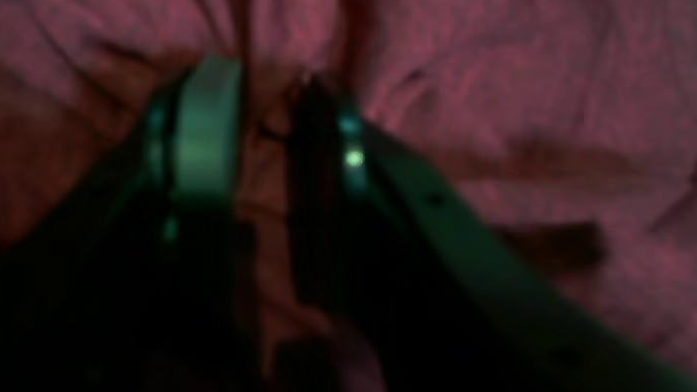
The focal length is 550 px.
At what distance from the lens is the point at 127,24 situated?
0.095 metres

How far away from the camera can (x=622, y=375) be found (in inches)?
2.29

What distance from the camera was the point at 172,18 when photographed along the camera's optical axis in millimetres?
98

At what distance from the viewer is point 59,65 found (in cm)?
9.3

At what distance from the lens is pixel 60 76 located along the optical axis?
93 mm

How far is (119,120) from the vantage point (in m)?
0.098

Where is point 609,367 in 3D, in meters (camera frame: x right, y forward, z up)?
(0.024, 0.059, -0.016)

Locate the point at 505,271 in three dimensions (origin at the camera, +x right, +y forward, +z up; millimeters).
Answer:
(18, 70, -9)

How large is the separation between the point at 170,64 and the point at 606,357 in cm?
8.1

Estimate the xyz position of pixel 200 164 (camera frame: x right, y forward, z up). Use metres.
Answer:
(-0.024, 0.085, 0.005)

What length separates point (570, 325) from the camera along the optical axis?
63 mm

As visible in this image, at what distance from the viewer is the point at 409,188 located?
82 millimetres

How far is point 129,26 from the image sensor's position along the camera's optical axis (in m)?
0.096
